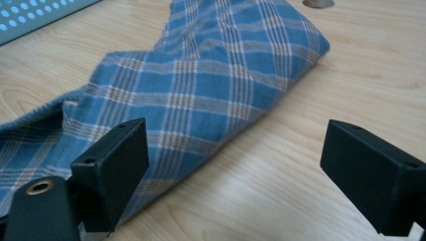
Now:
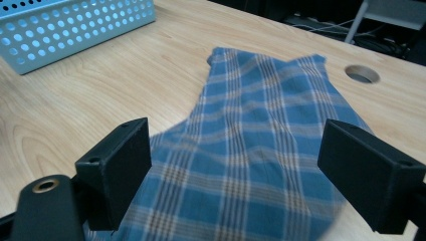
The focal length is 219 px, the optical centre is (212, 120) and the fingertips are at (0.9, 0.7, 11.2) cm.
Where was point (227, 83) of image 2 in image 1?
[186, 16]
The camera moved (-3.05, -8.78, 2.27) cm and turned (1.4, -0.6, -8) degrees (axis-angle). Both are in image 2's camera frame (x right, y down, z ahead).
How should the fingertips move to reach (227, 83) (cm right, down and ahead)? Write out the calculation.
In image 1: (186, 16)
Lens distortion: small
Without the rotation = (186, 16) rotated by (-1.4, 0.6, 8) degrees = (203, 20)
Parallax in y = 20 − 83 = -63 px
Pixels from centre = 20 − 120 = -100 px
Depth = (focal length × move down − pixels from centre × move ahead) / parallax = (219 × (-8.78) − (-100) × 2.27) / (-63) = (-1922.82 − (-227)) / (-63) = -1695.82 / (-63) = 26.9 cm
Right of the camera = (x − centre x) × depth / focal length = (227 − 212) × 26.9 / 219 = 1.8 cm
Down from the camera = (y − centre y) × depth / focal length = (83 − 120) × 26.9 / 219 = -4.5 cm
Offset = (right, down, depth) − fingertips = (1.8, -4.5, 26.9) − (0.9, 0.7, 11.2) = (0.9, -5.2, 15.7) cm
Would the fingertips close on that exact spot? no
